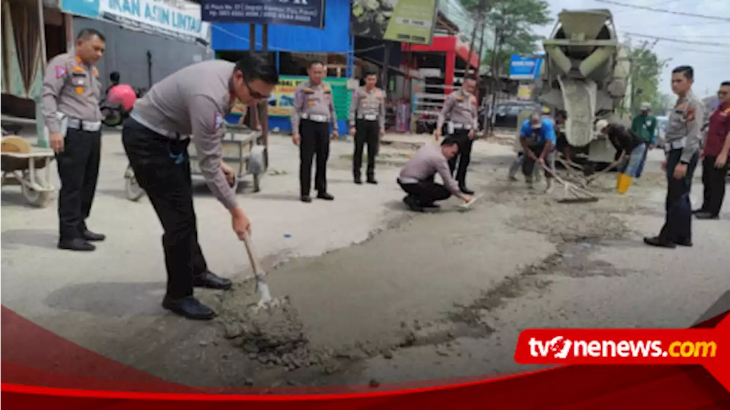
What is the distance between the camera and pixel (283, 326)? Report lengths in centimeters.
375.7 centimeters
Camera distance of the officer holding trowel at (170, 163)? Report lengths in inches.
161.3 inches
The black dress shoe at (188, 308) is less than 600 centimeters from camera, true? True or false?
true
